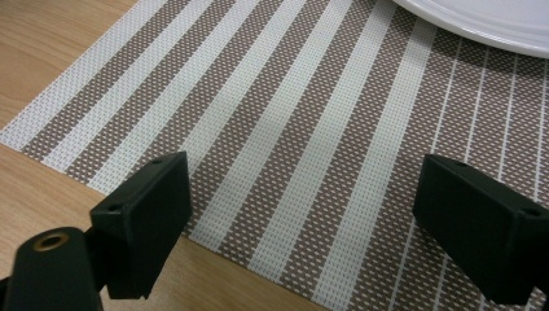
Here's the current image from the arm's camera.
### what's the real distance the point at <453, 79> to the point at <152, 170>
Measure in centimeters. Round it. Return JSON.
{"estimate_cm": 13}

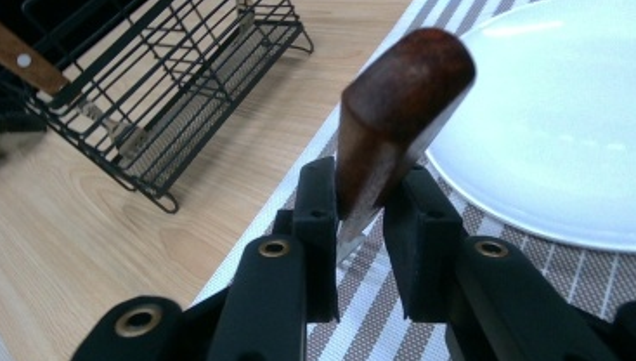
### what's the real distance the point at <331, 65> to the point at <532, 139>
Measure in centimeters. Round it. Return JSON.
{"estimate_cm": 19}

